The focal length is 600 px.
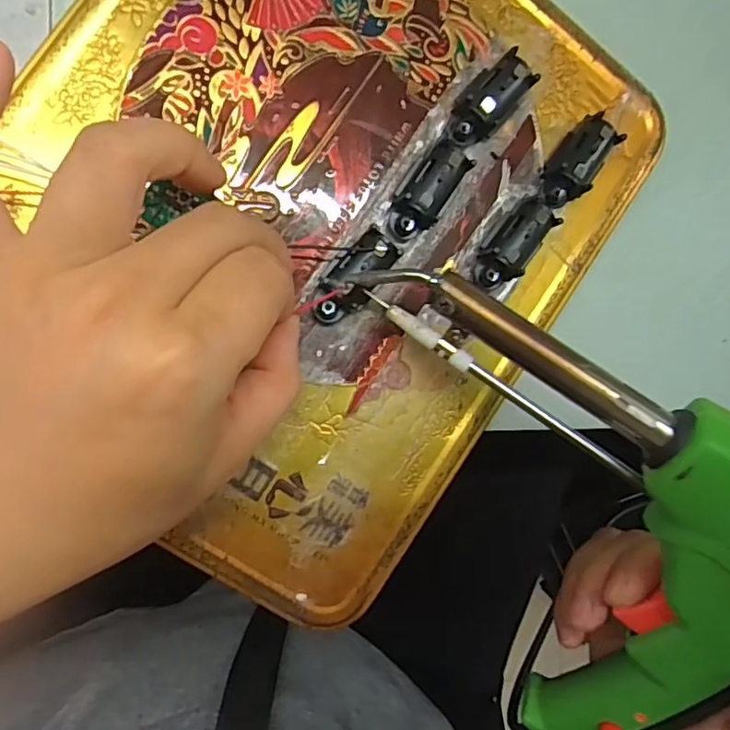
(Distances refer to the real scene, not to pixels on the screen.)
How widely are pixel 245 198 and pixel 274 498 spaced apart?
102 mm

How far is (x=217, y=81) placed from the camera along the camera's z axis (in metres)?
0.20

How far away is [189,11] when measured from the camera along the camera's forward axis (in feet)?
0.64

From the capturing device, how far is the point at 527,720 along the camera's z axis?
0.782 ft

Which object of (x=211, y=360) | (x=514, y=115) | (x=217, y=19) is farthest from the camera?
(x=514, y=115)

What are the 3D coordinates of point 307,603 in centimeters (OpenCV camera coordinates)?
(-2.0, 8.4, 21.2)

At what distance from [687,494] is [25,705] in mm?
333

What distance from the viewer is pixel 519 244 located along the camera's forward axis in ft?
0.69

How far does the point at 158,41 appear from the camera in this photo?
0.19 meters

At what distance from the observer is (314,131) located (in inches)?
8.08

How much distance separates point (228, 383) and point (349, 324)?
3.08 inches

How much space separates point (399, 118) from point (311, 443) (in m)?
0.12

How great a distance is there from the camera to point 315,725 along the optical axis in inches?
12.17

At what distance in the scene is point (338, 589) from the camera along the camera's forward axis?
215 millimetres

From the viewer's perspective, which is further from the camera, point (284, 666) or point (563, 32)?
point (284, 666)

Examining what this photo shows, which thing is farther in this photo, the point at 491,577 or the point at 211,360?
the point at 491,577

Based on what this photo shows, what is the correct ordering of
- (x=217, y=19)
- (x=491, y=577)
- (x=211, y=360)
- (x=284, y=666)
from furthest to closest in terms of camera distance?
(x=491, y=577), (x=284, y=666), (x=217, y=19), (x=211, y=360)

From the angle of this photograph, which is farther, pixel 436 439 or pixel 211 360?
pixel 436 439

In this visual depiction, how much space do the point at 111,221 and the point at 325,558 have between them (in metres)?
0.14

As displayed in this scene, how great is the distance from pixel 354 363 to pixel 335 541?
0.06 meters

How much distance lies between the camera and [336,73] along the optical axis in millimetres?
206

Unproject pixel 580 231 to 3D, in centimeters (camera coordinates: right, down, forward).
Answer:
(8.2, -5.1, 23.0)

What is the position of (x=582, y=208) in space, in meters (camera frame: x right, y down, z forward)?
(0.083, -0.060, 0.230)
